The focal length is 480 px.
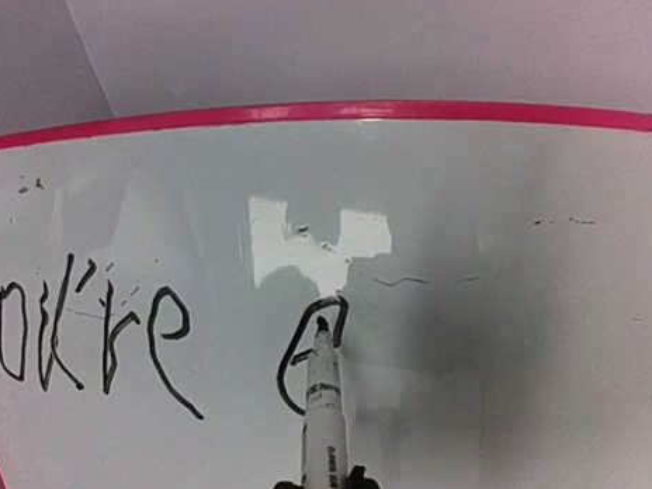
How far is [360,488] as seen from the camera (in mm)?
82

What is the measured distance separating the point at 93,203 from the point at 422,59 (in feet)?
1.315

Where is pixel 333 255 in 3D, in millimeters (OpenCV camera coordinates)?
(2, 3, 151)

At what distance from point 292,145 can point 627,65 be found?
1.295ft

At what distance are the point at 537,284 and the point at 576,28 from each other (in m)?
0.358

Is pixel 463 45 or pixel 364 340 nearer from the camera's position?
pixel 364 340

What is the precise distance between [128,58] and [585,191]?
0.682m

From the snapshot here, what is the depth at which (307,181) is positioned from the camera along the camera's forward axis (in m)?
0.150

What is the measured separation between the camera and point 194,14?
54.3 centimetres

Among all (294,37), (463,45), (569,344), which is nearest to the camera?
(569,344)

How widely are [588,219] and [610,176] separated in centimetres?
1.5

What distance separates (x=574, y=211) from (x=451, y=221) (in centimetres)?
3.9

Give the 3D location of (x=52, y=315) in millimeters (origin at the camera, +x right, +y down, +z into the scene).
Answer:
(-115, 29, 180)

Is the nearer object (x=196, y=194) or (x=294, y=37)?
(x=196, y=194)

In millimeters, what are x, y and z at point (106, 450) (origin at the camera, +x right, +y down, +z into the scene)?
(-97, 90, 185)

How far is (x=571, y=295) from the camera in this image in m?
0.138

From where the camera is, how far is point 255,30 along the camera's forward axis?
53.0 centimetres

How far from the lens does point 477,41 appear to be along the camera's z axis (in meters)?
0.433

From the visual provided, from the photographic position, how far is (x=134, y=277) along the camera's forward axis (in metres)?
0.168

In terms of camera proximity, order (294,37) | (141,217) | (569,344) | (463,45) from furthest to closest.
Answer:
1. (294,37)
2. (463,45)
3. (141,217)
4. (569,344)

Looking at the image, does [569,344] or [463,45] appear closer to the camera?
[569,344]

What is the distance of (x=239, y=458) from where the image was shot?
17.0 centimetres

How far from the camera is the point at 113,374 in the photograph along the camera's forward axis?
17.7 cm
